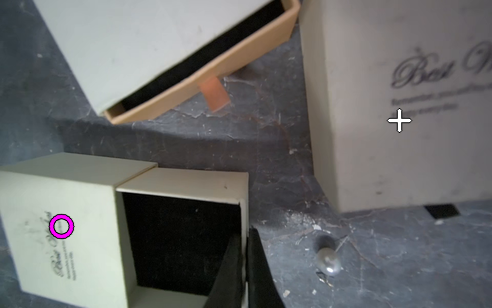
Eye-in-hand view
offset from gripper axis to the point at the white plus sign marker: right 0.05 meters, then up 0.07 meters
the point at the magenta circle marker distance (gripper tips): 0.10 meters
